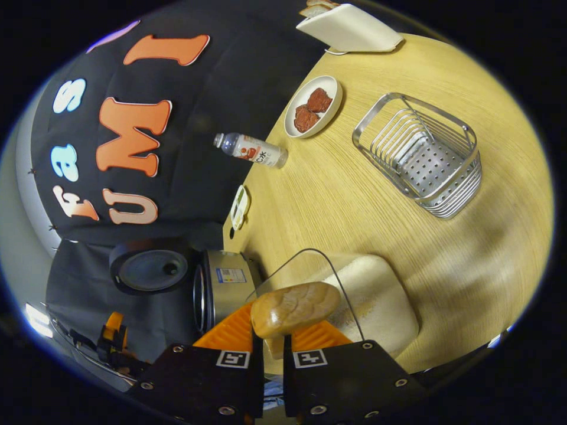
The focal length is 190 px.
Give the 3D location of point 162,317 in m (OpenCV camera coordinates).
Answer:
(-0.711, 0.714, 0.786)

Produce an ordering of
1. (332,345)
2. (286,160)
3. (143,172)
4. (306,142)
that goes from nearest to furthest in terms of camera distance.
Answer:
(332,345), (306,142), (286,160), (143,172)

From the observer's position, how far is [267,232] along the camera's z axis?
53.1 centimetres

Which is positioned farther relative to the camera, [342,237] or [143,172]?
[143,172]

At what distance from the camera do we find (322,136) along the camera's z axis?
38.5 cm

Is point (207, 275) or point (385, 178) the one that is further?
point (207, 275)

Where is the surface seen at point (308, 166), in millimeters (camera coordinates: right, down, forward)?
(57, -119, 421)

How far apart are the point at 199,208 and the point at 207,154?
0.354 metres

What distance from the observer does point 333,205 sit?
0.324 meters

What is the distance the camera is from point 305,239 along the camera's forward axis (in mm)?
378

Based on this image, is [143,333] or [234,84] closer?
[234,84]

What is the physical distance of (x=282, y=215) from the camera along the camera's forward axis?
0.481m

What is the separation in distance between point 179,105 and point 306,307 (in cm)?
72.6

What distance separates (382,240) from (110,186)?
1029mm

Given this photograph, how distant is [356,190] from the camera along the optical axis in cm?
28.2

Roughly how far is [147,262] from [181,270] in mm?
106

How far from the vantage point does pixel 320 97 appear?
1.252 ft

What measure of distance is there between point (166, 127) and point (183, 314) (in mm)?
1136

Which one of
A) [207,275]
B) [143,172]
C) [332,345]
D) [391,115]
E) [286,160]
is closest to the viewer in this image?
[332,345]

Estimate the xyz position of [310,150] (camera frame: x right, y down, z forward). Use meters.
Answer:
(0.065, -0.164, 0.420)

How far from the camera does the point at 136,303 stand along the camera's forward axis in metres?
0.756

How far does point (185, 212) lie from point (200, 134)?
19.43 inches

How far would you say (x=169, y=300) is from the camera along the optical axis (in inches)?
35.38
